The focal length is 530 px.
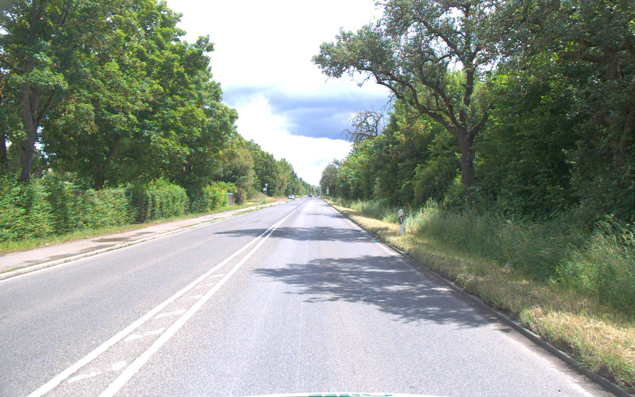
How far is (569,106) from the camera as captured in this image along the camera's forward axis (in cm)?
1299

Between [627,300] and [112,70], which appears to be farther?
[112,70]

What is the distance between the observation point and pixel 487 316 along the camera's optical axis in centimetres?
691

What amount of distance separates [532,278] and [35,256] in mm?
12428

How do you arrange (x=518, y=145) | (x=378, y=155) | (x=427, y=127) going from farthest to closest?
(x=378, y=155)
(x=427, y=127)
(x=518, y=145)

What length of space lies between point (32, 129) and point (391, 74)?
45.5ft

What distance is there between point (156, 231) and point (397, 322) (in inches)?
780

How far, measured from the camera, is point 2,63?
21263 mm

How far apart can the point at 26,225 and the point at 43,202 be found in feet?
5.71

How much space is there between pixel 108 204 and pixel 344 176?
51.7 metres

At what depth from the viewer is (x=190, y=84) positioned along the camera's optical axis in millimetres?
35106

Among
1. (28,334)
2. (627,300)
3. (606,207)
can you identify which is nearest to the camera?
(28,334)

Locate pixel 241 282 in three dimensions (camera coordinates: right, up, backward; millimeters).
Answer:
(-1453, -1477, -9555)

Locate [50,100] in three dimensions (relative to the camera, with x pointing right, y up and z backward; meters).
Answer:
(-10.37, 3.44, -20.32)

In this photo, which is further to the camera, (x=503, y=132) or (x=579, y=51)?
(x=503, y=132)

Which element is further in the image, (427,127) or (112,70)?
(427,127)

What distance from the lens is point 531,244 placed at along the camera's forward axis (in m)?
10.4

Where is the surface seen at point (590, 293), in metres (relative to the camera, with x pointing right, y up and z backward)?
(4.16, -1.46, -8.30)

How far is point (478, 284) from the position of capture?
8318 mm

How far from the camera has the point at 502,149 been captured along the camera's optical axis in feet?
62.0

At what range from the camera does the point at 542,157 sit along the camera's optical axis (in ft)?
48.3

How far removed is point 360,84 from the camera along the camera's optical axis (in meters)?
24.3

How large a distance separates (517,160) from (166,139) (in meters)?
18.8
